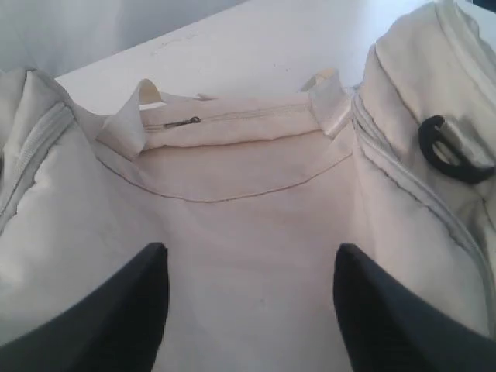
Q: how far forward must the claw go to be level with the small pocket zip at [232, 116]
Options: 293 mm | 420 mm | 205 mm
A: 293 mm
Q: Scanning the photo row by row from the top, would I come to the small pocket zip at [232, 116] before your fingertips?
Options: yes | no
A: yes
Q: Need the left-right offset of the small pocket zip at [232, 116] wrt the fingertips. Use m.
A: 0.016 m left.
